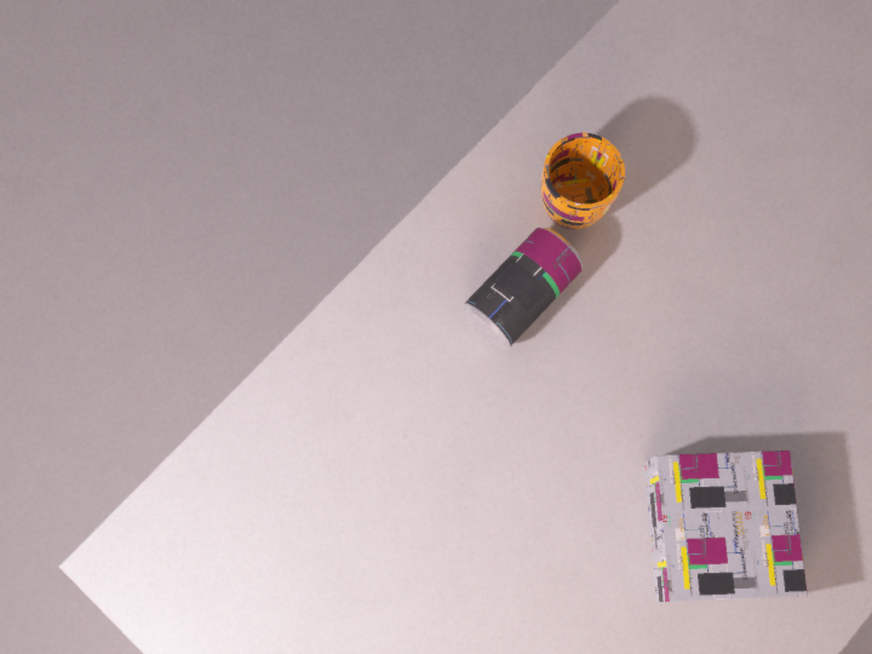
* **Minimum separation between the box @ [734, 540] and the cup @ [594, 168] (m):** 0.254
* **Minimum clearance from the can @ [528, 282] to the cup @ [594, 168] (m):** 0.020
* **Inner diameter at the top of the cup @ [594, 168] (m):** 0.074
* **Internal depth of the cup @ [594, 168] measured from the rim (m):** 0.086
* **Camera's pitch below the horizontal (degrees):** 76
